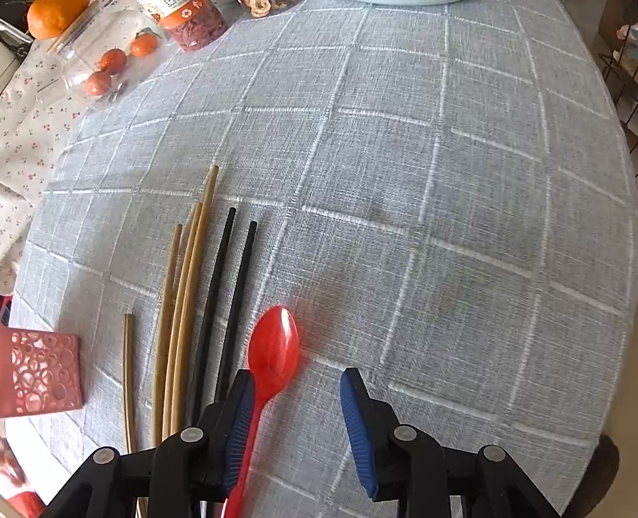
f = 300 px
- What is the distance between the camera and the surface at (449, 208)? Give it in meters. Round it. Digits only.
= 0.14
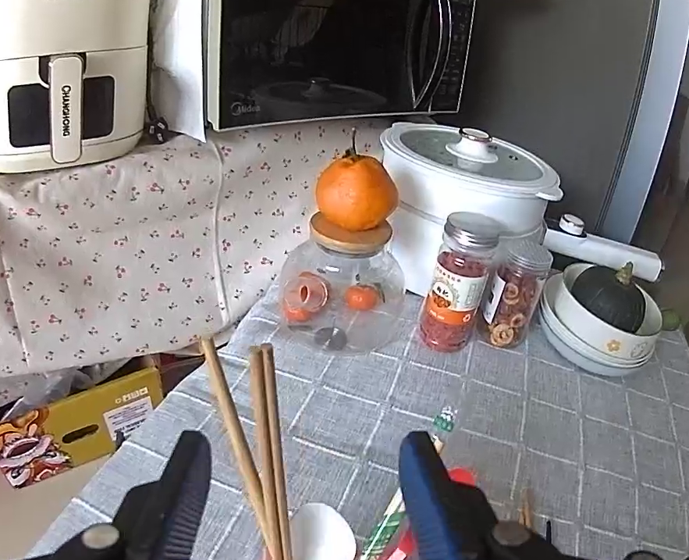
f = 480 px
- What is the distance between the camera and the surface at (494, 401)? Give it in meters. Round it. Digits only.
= 0.47
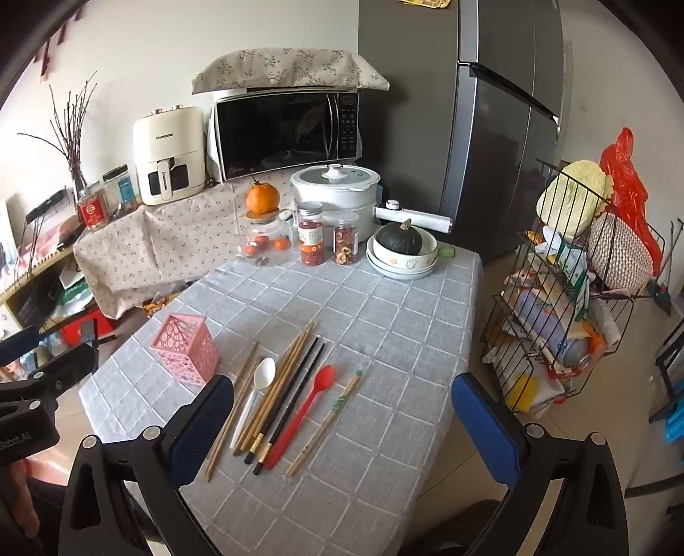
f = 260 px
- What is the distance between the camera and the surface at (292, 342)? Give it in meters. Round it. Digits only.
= 0.46
